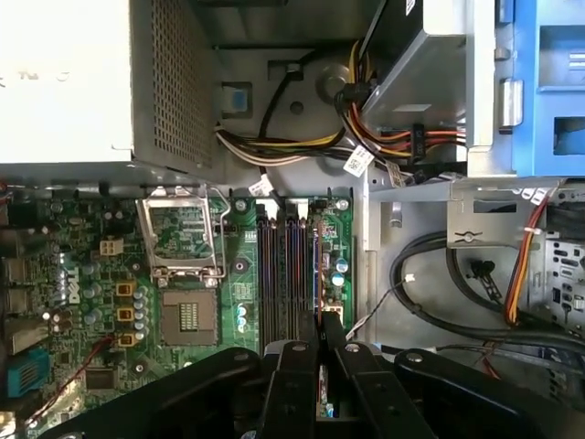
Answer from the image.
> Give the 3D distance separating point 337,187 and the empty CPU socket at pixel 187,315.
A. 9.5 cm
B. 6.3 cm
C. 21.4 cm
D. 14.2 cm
D
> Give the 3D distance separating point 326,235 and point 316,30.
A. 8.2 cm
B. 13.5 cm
B
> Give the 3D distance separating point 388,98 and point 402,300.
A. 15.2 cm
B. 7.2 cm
A
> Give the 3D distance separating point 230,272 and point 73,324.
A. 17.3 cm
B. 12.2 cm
B
